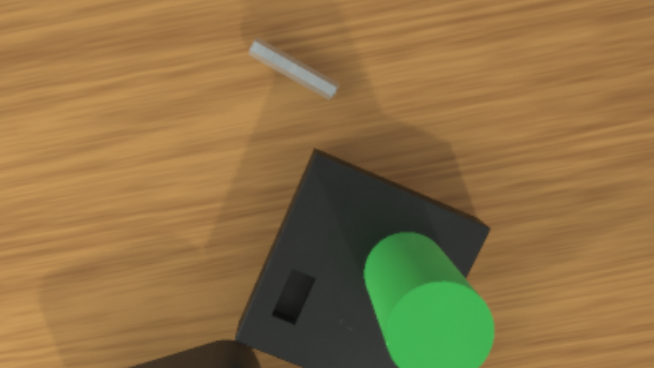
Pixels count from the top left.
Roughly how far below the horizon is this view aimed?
approximately 81 degrees

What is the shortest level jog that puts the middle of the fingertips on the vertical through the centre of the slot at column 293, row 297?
approximately 1.3cm

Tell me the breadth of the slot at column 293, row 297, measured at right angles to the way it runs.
approximately 0.9cm

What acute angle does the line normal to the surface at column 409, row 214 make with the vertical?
approximately 0 degrees

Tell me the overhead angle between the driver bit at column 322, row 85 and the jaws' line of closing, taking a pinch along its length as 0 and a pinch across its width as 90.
approximately 29 degrees

